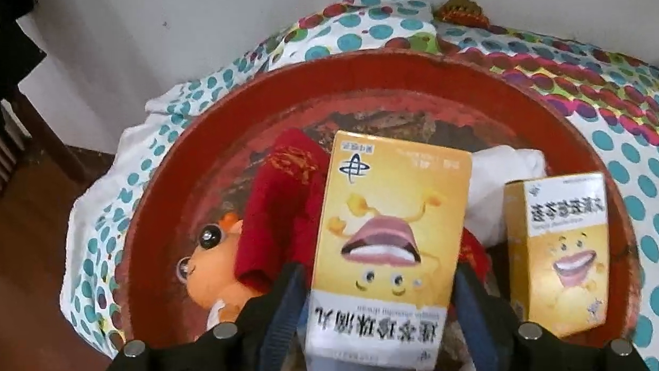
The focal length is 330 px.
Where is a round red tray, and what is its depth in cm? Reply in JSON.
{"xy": [404, 95], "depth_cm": 28.1}
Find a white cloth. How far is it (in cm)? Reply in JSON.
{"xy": [495, 166], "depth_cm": 17.7}
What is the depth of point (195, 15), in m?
0.438
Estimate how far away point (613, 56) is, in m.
0.329
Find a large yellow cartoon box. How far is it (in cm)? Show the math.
Pixel: (395, 200)
Endpoints: (318, 242), (456, 263)
Size in the image = √((456 - 318)² + (263 - 242)²) = 140 px
True size ≈ 4.9 cm
Distance = focal length × true size / size in the image = 330 × 4.9 / 140 = 11.6 cm
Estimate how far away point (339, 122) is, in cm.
26.7
